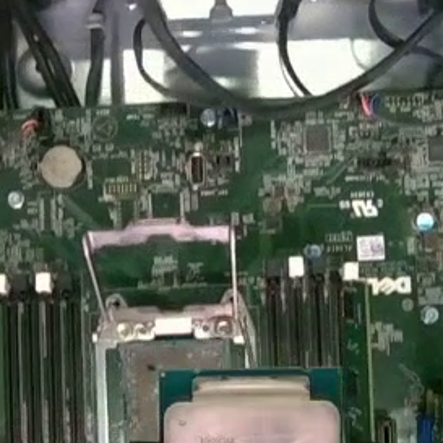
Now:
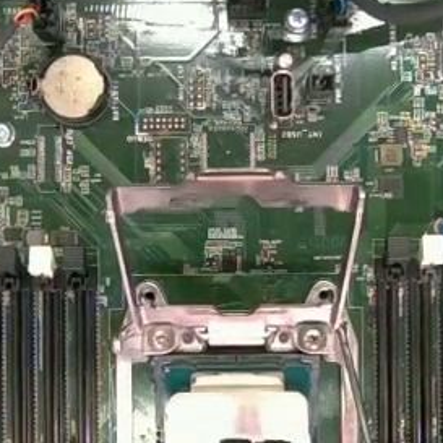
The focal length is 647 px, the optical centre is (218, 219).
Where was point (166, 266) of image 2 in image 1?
[126, 283]
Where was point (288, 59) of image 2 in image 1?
[200, 145]
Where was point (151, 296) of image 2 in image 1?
[117, 303]
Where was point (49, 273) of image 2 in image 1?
[49, 290]
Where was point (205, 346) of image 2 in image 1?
[153, 335]
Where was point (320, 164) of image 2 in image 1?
[227, 212]
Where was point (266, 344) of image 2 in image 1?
[193, 332]
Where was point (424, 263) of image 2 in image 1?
[291, 276]
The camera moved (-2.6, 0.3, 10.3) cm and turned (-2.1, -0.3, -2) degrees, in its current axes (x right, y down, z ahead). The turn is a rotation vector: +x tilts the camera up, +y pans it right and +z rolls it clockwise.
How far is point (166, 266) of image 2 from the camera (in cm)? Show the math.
Same point in image 1: (126, 283)
Lens distortion: small
Without the rotation = (126, 283) rotated by (2.1, 0.3, 2) degrees = (128, 256)
Shift in x = 128 - 166 = -38 px
Pixels from centre = 128 - 218 = -90 px
Depth = (focal length * move right - pixels from centre * move ahead) / shift = (647 * (-2.6) - (-90) * 10.3) / (-38) = (-1682.2 - (-927)) / (-38) = -755.2 / (-38) = 19.9 cm
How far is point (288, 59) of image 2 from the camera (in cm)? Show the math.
Same point in image 1: (200, 145)
Lens distortion: small
Without the rotation = (200, 145) rotated by (2.1, 0.3, 2) degrees = (206, 120)
Shift in x = 206 - 288 = -82 px
Pixels from centre = 206 - 218 = -12 px
Depth = (focal length * move right - pixels from centre * move ahead) / shift = (647 * (-2.6) - (-12) * 10.3) / (-82) = (-1682.2 - (-123.6)) / (-82) = -1558.6 / (-82) = 19.0 cm
